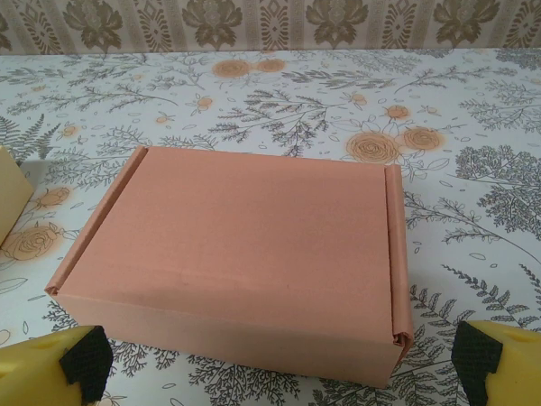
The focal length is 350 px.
1. Is the pink paper box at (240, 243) leftward or rightward of the gripper?
left
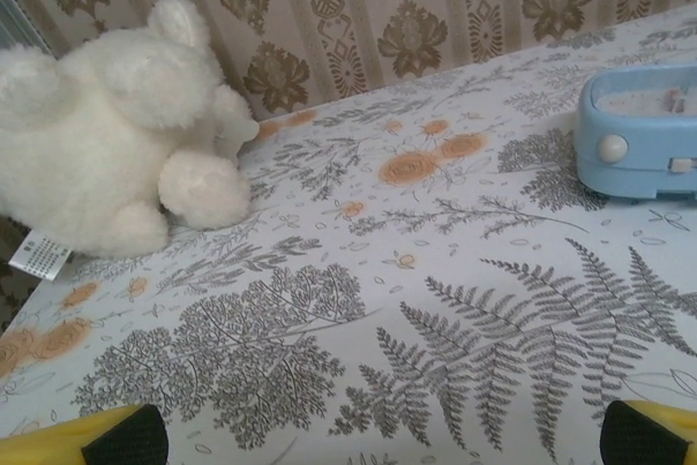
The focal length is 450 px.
2. Is the blue case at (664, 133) leftward or rightward of the gripper?
right
